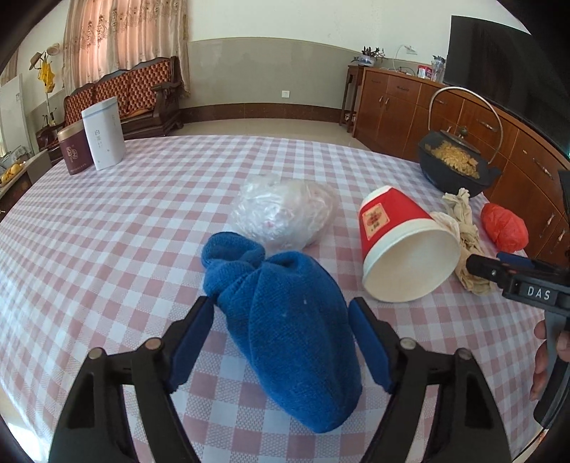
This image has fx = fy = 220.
Depth of the spot at (416, 274) from the viewer?
13.1cm
Say whether the spot at (156, 86) sits closer to the lens than the spot at (198, 383) does.
nope
If I'm looking through this camera, how far away is the spot at (337, 390)?
7.9cm
distance camera the spot at (246, 336)
9.3cm
